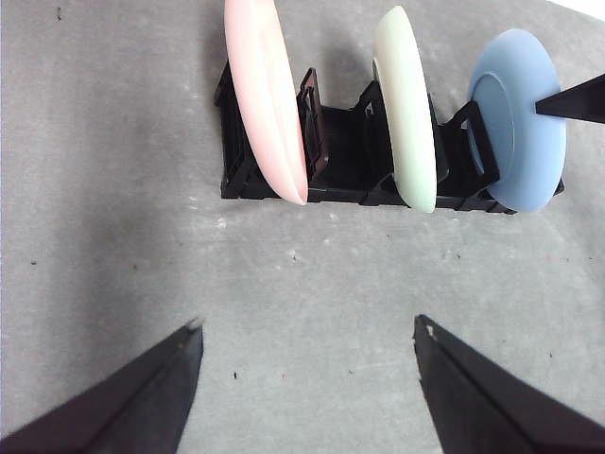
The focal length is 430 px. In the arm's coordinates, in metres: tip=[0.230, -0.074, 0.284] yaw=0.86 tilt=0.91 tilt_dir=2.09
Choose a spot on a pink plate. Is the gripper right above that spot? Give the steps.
Pink plate: pixel (259, 63)
Spot straight below the gripper: (182, 412)
Gap right in the image ≈ 0.000 m
Gap up in the image ≈ 0.194 m
Image right, in the arm's axes = (cos(yaw), sin(yaw)) = (cos(0.86), sin(0.86)) = (0.652, 0.758)
Image up, in the arm's axes = (-sin(yaw), cos(yaw)) = (-0.758, 0.652)
Move = gap right × image right + gap up × image up = 0.000 × (0.652, 0.758) + 0.194 × (-0.758, 0.652) = (-0.147, 0.126) m
Target = tip + move = (0.230, -0.074) + (-0.147, 0.126) = (0.083, 0.052) m
Length of the move = √((-0.147)² + 0.126²) = 0.194 m
Lined up (within 0.02 m)? 0.194 ≥ 0.02, so no
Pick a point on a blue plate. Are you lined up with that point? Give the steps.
Blue plate: pixel (515, 75)
Spot straight below the gripper: (182, 412)
Gap right in the image ≈ 0.248 m
Gap up in the image ≈ 0.286 m
Image right, in the arm's axes = (cos(yaw), sin(yaw)) = (cos(0.86), sin(0.86)) = (0.652, 0.758)
Image up, in the arm's axes = (-sin(yaw), cos(yaw)) = (-0.758, 0.652)
Move = gap right × image right + gap up × image up = 0.248 × (0.652, 0.758) + 0.286 × (-0.758, 0.652) = (-0.055, 0.374) m
Target = tip + move = (0.230, -0.074) + (-0.055, 0.374) = (0.175, 0.300) m
Length of the move = √((-0.055)² + 0.374²) = 0.378 m
Lined up (within 0.02 m)? 0.378 ≥ 0.02, so no
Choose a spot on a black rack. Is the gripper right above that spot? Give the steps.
Black rack: pixel (347, 141)
Spot straight below the gripper: (182, 412)
Gap right in the image ≈ 0.143 m
Gap up in the image ≈ 0.285 m
Image right, in the arm's axes = (cos(yaw), sin(yaw)) = (cos(0.86), sin(0.86)) = (0.652, 0.758)
Image up, in the arm's axes = (-sin(yaw), cos(yaw)) = (-0.758, 0.652)
Move = gap right × image right + gap up × image up = 0.143 × (0.652, 0.758) + 0.285 × (-0.758, 0.652) = (-0.123, 0.294) m
Target = tip + move = (0.230, -0.074) + (-0.123, 0.294) = (0.107, 0.220) m
Length of the move = √((-0.123)² + 0.294²) = 0.319 m
Lined up (within 0.02 m)? 0.319 ≥ 0.02, so no
